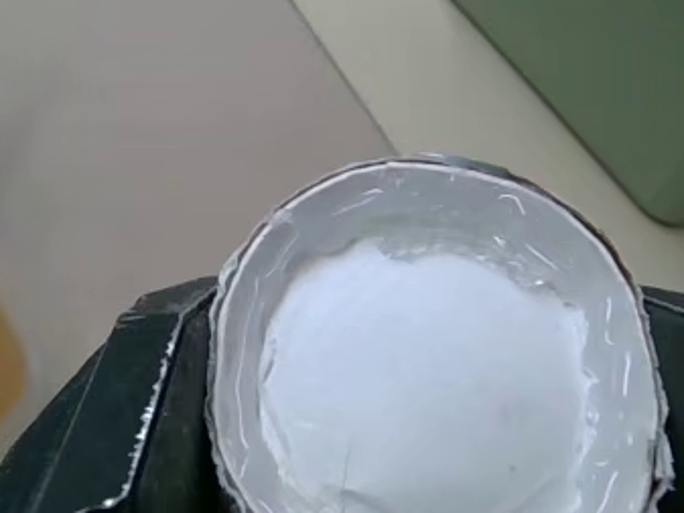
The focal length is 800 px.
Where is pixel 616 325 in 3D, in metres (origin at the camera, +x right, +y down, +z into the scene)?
(0.028, 0.007, 0.081)

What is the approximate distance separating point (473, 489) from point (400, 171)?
0.035 meters

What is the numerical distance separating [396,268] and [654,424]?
0.031 metres

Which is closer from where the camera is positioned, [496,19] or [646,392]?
[646,392]

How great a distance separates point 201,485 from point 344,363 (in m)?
0.018

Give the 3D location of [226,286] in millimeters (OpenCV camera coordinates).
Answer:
(-12, 3, 84)

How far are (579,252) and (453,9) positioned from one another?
45.9 centimetres

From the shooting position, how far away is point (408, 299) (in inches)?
3.37

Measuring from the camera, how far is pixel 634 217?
40.4cm

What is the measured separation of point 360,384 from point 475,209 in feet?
0.078

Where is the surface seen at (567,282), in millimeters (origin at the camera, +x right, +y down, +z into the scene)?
(24, 3, 86)

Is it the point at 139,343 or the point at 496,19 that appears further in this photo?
the point at 496,19

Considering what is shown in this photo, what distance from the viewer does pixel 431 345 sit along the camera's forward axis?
82 millimetres

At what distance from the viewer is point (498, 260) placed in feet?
0.290

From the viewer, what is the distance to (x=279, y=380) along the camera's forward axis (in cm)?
8.1

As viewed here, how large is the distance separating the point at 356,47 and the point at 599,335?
0.417 metres

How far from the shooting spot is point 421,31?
49.6cm

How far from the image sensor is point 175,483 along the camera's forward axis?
6.8 centimetres

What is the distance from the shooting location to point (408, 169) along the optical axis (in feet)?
0.291

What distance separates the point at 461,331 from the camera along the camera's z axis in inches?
3.28
